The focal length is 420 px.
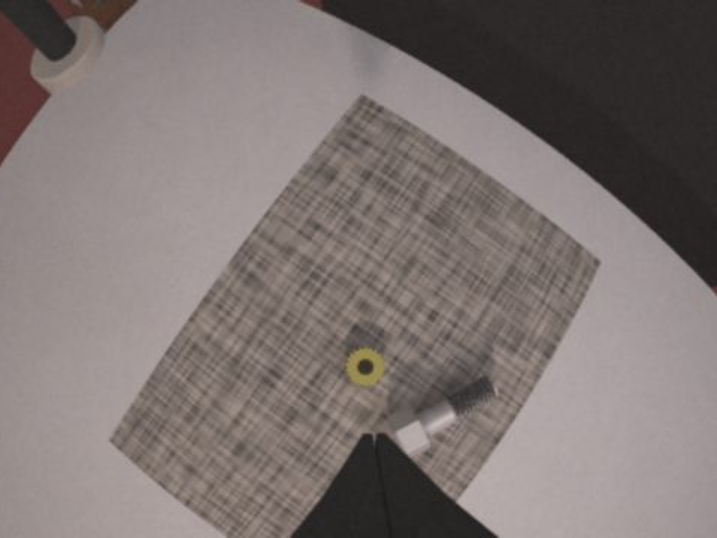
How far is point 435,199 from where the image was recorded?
0.330 meters

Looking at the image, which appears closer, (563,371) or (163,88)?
(563,371)

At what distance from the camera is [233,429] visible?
0.295 meters

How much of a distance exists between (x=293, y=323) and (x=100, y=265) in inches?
6.84

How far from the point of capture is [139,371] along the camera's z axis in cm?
29.9

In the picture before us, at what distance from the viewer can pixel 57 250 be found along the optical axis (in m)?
0.312

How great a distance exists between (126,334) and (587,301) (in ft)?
1.251

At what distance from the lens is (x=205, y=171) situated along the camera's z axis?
32.8 cm

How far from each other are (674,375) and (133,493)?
49.0 cm

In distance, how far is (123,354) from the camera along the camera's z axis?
30.0cm

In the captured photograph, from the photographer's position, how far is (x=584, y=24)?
445 mm

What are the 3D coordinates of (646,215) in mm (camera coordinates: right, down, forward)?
(554, -101, 684)

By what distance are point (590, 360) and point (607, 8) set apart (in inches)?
16.77

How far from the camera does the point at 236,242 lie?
319 mm

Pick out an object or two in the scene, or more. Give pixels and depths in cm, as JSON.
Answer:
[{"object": "gear", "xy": [374, 369], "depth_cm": 29.3}, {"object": "bolt", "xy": [438, 416], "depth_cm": 27.9}]

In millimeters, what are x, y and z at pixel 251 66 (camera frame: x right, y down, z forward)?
(-95, -184, 346)

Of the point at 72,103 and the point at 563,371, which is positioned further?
the point at 72,103
